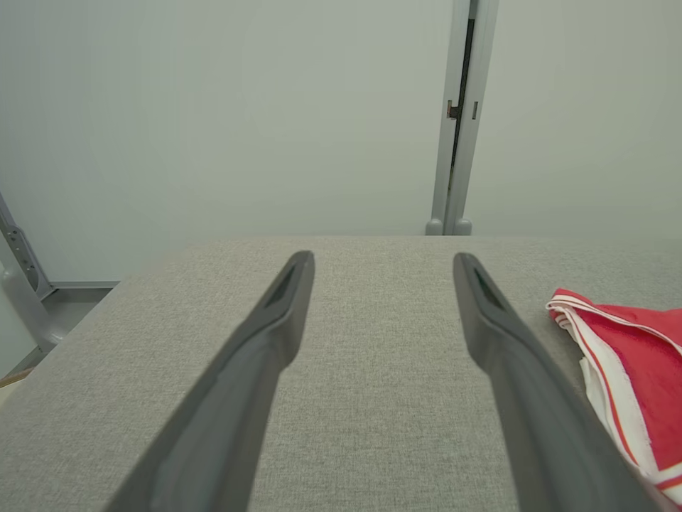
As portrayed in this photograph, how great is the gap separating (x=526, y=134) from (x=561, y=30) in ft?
0.64

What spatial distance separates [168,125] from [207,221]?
0.22 meters

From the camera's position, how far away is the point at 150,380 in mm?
281

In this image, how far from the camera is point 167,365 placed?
0.29 m

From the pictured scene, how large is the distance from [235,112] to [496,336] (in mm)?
730

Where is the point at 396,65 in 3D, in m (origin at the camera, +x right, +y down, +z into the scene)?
(0.106, -0.362, 0.637)

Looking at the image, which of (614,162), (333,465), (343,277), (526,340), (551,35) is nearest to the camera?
(526,340)

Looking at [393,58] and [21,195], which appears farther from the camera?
[21,195]

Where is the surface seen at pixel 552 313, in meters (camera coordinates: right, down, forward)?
(0.183, 0.050, 0.286)

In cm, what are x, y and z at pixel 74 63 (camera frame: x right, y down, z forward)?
(-50.0, -36.2, 65.7)

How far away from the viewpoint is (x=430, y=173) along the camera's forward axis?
29.24 inches

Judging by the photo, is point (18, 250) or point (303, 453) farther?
point (18, 250)

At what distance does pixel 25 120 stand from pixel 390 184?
758 mm

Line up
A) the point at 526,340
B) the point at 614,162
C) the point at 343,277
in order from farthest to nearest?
1. the point at 614,162
2. the point at 343,277
3. the point at 526,340

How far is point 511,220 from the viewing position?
2.598 feet

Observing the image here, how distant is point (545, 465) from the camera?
2.11 inches

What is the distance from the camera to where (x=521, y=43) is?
60.4cm

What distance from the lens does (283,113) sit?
69.2 centimetres

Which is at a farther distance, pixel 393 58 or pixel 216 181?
pixel 216 181

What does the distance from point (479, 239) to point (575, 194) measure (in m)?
0.47

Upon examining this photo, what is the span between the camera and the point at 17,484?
21.7 centimetres

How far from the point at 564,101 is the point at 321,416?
75.0 centimetres

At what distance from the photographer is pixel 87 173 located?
0.77 m
